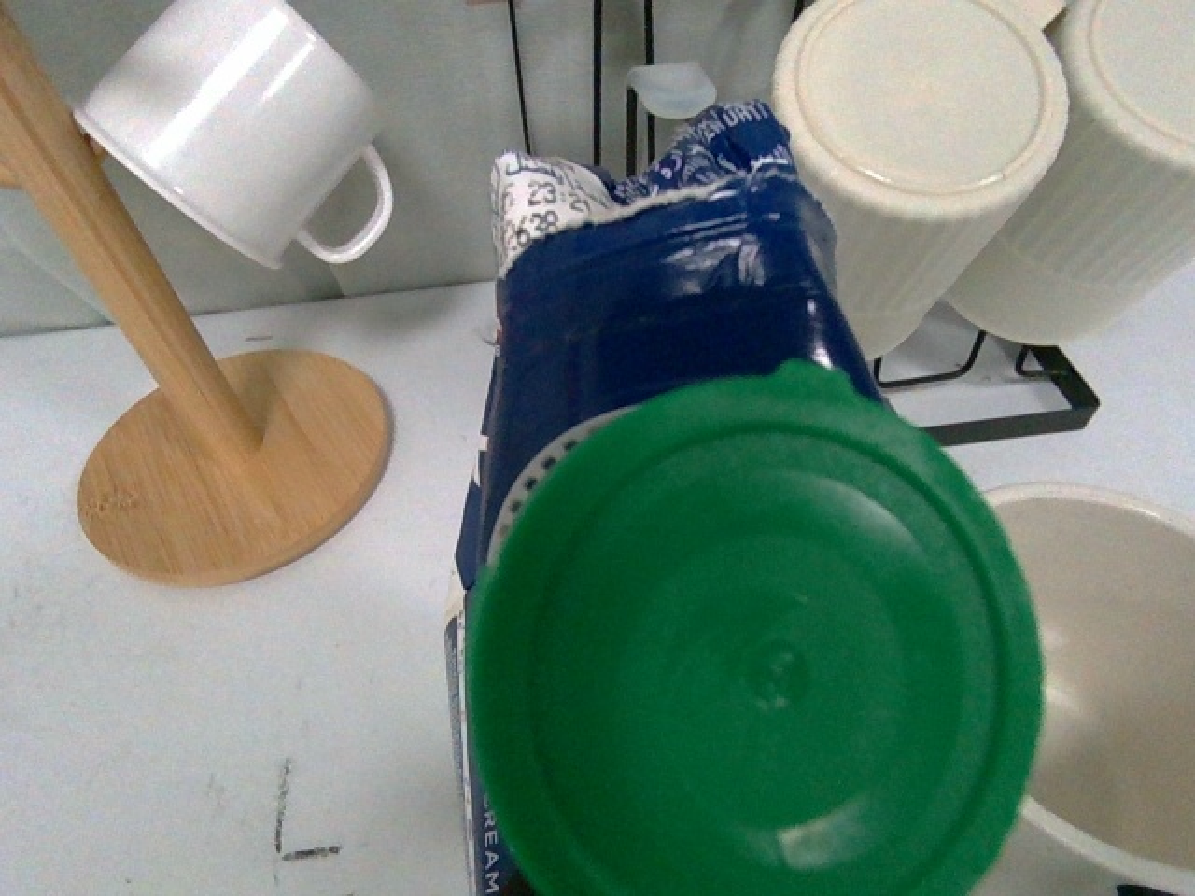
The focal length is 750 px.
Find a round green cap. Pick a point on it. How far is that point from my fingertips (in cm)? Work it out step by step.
Where the fingertips would meet: at (662, 616), depth ≈ 10.2 cm
Round green cap: at (747, 644), depth ≈ 5.8 cm
Forward = object depth − fingertip depth = 5.8 − 10.2 = -4.4 cm
Right of the fingertips ≈ 0.3 cm
Down from the fingertips ≈ -0.7 cm
Total distance = √(forward² + right² + down²) = √((-4.4)² + 0.3² + (-0.7)²) = 4.5 cm
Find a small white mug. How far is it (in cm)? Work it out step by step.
Pixel: (234, 112)
Edge pixels: (187, 217), (335, 51)
Size in pixels = √((335 − 187)² + (217 − 51)²) = 222 px
Real size ≈ 6.9 cm
Depth = focal length × real size ÷ size in pixels = 750 × 6.9 ÷ 222 = 23.3 cm
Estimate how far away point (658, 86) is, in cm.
19.9
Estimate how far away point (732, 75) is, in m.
0.311
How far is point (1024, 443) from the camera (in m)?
0.324
